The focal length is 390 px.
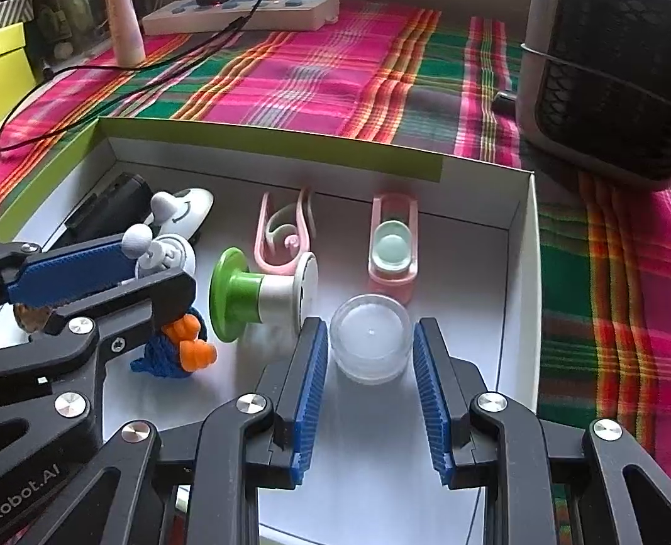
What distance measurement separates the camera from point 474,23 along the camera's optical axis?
34.8 centimetres

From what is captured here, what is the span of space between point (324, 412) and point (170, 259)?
7.6 cm

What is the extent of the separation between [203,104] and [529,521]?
11.34 inches

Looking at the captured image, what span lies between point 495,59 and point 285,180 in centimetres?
24.3

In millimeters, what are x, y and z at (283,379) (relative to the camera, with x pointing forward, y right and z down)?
(95, -13, 27)

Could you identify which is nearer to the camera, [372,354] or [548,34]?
[372,354]

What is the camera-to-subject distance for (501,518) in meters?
0.050

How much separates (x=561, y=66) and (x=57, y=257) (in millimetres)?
234

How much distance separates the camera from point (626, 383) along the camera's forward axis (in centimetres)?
11.6

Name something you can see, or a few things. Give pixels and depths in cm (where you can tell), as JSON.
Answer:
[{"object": "white cardboard tray", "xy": [520, 264], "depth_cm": 13.3}, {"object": "clear plastic cup", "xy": [370, 337]}]

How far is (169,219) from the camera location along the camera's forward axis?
149mm

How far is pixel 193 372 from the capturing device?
0.440 ft

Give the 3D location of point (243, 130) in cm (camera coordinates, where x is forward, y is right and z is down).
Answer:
(16.8, -4.4, -6.5)

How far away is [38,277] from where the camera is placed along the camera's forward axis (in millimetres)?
103

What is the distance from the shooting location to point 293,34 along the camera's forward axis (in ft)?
1.068

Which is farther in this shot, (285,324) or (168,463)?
(285,324)

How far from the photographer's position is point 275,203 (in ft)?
0.595

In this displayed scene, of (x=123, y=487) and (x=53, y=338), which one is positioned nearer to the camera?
(x=123, y=487)
